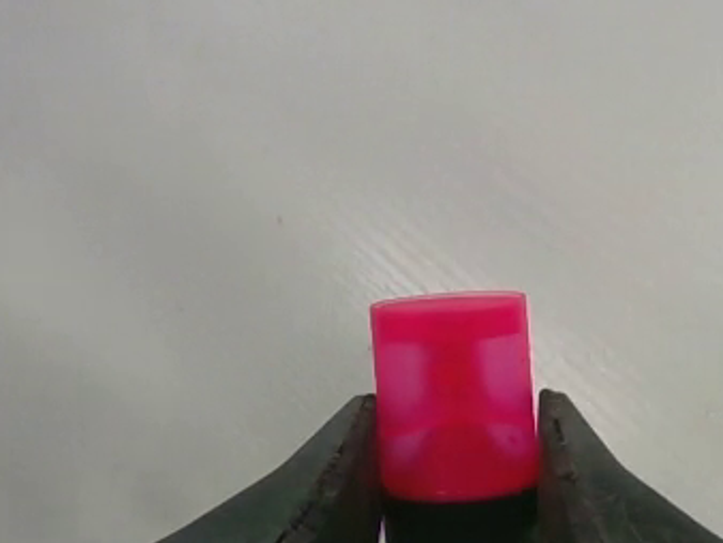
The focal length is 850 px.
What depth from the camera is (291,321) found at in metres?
0.30

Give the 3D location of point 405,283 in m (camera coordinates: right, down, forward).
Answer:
(0.015, 0.004, 0.291)

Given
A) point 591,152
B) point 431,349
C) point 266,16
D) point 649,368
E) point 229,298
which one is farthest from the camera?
point 266,16

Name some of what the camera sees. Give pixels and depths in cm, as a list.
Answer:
- pink cap (450, 396): 13.2 cm

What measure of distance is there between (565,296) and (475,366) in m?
0.15

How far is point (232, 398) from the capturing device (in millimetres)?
298

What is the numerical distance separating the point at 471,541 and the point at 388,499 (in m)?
0.01

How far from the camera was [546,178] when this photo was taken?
0.29 meters

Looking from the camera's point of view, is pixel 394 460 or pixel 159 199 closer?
pixel 394 460

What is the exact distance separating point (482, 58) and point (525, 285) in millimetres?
86

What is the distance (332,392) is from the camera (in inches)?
11.37

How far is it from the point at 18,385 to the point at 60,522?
53mm

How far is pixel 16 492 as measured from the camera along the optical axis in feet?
1.02

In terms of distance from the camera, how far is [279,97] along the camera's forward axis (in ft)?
1.06

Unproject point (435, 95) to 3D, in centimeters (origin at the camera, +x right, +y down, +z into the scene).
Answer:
(2.7, -6.3, 30.6)

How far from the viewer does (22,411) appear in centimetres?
31.9

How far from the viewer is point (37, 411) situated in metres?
0.32

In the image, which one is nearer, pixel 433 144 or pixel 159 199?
pixel 433 144
